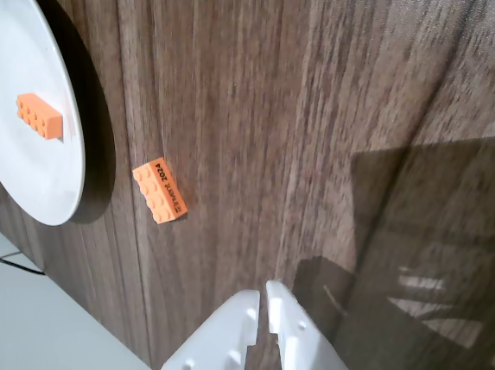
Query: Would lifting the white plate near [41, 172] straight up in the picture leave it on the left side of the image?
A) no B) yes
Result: B) yes
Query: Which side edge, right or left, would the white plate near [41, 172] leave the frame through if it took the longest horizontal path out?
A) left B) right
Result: B) right
